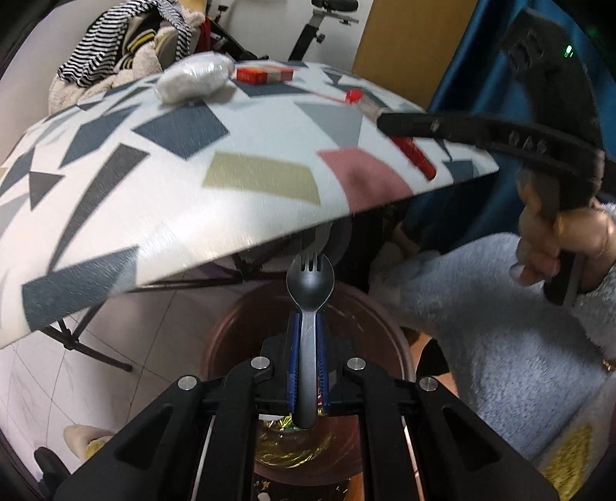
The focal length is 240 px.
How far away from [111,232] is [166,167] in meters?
0.071

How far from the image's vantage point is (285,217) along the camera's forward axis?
15.7 cm

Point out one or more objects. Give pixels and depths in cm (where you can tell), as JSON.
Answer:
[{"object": "blue curtain", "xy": [481, 58]}, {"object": "lighter", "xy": [418, 158], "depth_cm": 13.8}, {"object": "round brown trash bin", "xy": [231, 328], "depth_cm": 26.4}, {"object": "black plastic spork", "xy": [309, 285], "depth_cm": 13.7}]

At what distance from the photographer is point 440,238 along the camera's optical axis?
1.959ft

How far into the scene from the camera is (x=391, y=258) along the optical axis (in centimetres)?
72.1

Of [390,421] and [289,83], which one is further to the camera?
[289,83]

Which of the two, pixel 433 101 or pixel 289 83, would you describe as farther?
pixel 433 101

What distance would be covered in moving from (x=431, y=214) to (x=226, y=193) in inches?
30.31

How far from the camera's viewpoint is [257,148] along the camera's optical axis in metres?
0.188

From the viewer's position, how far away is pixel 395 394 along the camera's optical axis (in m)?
0.060

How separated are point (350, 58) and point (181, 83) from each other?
116.6 cm

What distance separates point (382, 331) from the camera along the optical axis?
0.987 ft

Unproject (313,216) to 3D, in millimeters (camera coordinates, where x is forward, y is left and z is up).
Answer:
(166, -6, 28)

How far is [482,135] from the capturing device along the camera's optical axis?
0.078 meters

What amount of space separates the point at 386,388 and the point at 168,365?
0.601 metres

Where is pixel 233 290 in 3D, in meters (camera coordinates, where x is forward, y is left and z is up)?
(0.632, 0.201, -0.095)

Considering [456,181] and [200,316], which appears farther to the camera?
[200,316]

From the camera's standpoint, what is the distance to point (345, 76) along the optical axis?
479 mm
